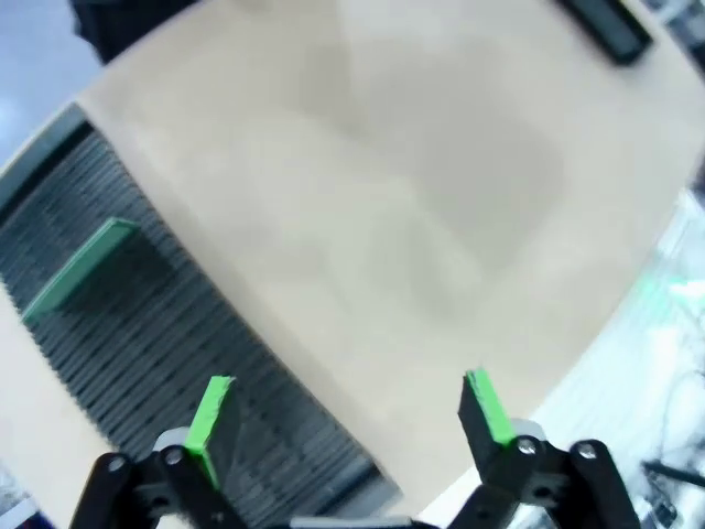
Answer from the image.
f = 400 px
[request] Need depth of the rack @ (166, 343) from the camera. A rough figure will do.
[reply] Roughly 0.31 metres from the viewpoint.
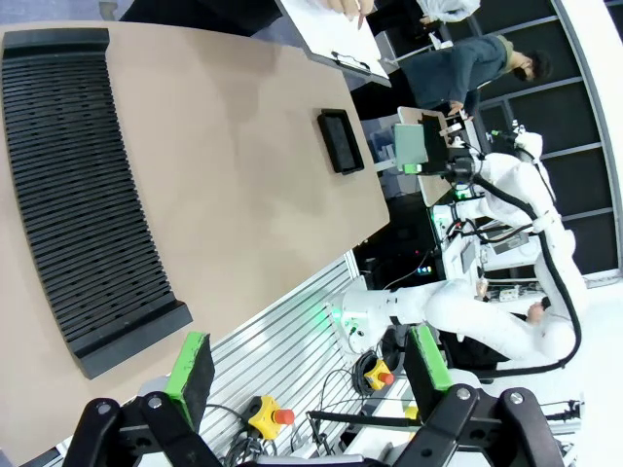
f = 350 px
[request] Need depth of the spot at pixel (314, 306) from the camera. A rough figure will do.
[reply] Roughly 1.02 metres from the viewpoint.
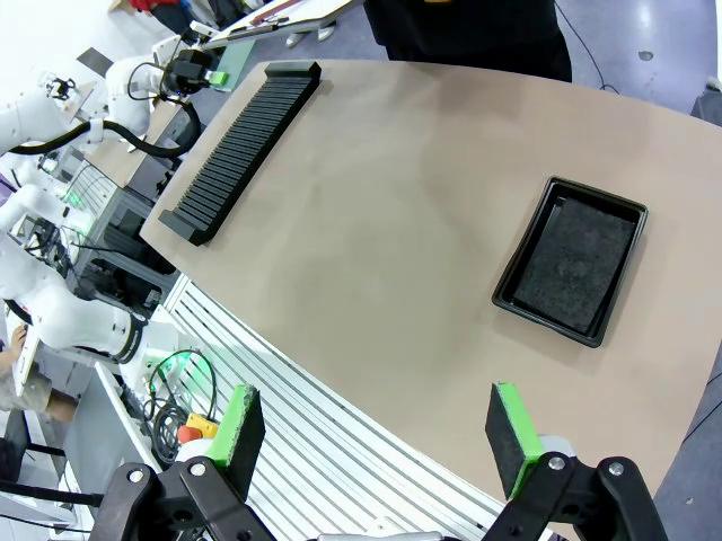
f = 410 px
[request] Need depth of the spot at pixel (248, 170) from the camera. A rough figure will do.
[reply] Roughly 0.81 metres from the viewpoint.
